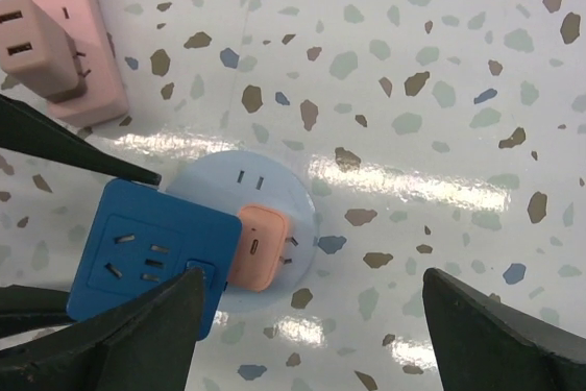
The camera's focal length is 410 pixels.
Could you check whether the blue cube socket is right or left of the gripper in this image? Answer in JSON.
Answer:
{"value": "left"}
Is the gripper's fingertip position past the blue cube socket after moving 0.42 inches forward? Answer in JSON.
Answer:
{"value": false}
